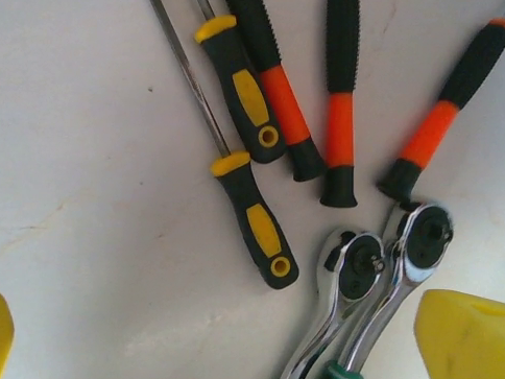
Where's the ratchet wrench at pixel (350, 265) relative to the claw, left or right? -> Right, judging by the image.
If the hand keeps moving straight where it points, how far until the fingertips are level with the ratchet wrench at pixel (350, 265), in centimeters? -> It's 6.8 cm.
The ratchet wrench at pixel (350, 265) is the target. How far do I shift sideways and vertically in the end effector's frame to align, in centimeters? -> Go 5.9 cm right and 4.3 cm down.
